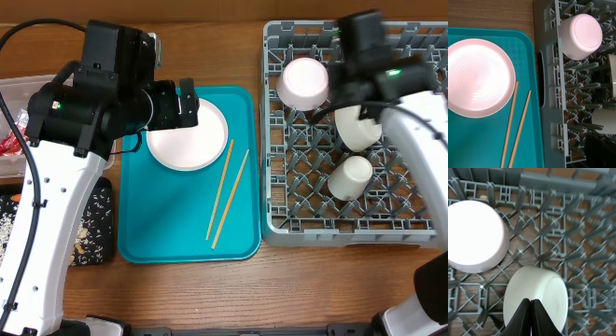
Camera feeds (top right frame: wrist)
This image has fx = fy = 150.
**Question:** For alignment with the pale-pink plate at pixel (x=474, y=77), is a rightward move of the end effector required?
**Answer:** Nope

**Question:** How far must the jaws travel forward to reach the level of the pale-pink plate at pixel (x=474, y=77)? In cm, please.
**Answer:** 26.8 cm

